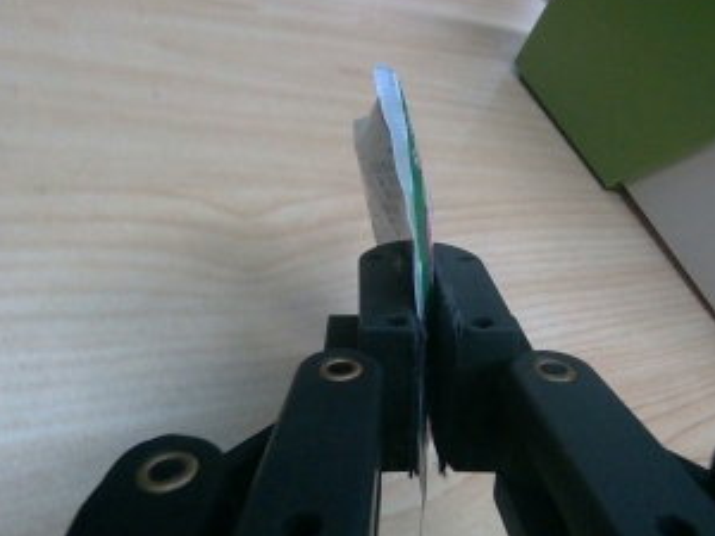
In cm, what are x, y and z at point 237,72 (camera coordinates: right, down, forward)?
(-5.7, -9.3, 24.7)

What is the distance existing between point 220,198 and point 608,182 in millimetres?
209

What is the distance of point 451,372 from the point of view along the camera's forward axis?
0.263 feet

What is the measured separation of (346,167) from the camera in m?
0.227

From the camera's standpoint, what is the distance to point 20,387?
0.132 metres

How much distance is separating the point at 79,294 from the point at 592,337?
187 mm

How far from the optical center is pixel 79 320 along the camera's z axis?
0.147 m

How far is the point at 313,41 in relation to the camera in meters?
0.288

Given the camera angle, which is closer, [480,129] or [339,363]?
[339,363]

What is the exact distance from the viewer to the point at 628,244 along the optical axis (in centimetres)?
25.9

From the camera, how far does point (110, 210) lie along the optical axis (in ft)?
0.572

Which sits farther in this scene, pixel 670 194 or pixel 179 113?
pixel 670 194

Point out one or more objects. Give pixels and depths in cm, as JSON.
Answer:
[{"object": "green lid", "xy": [670, 67], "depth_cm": 24.7}]

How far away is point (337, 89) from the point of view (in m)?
0.265

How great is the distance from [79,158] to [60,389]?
8.9 centimetres

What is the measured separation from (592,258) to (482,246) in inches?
2.37

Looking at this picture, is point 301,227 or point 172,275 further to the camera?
point 301,227

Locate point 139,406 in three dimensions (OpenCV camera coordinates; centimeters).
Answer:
(-5.8, 3.7, 13.7)
